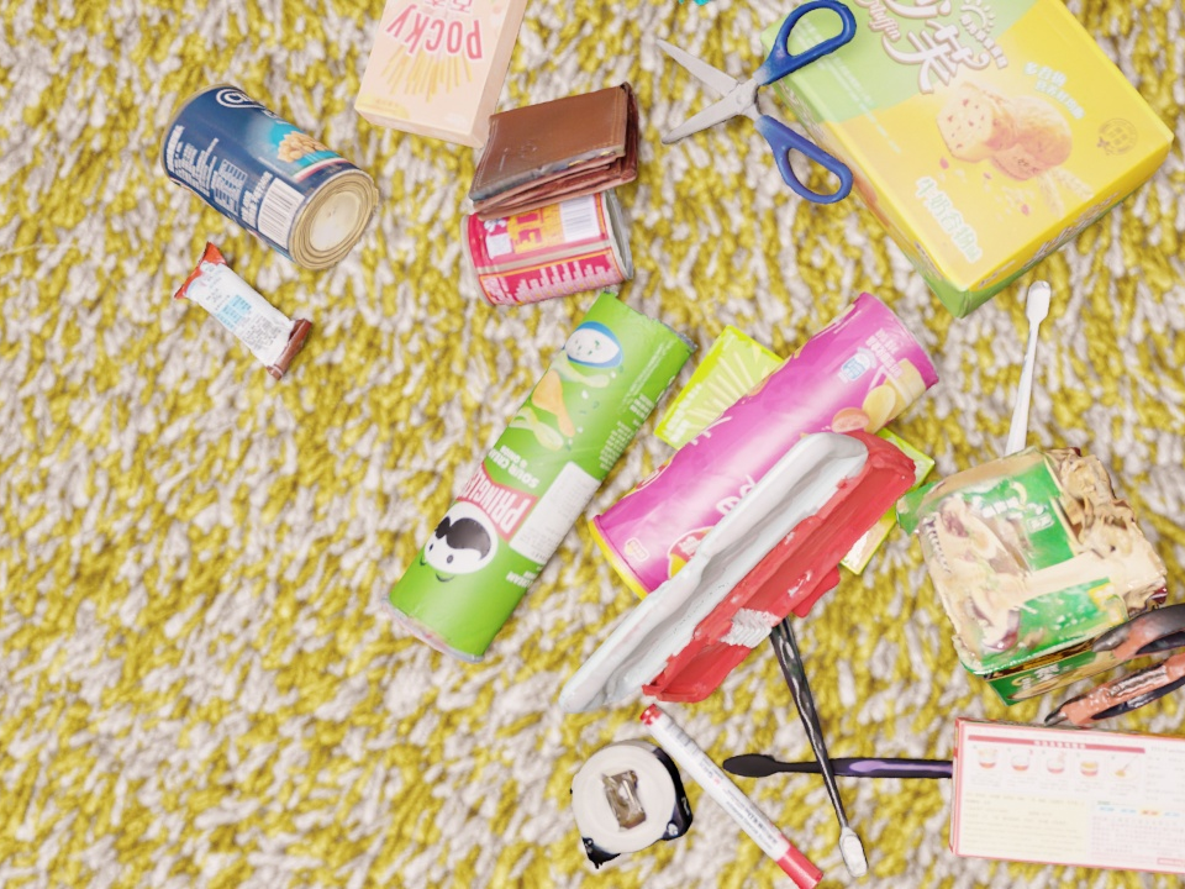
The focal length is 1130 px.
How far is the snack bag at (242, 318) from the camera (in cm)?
74.7
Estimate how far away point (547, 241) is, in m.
0.68
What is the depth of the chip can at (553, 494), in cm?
69.3
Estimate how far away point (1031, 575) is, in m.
0.58
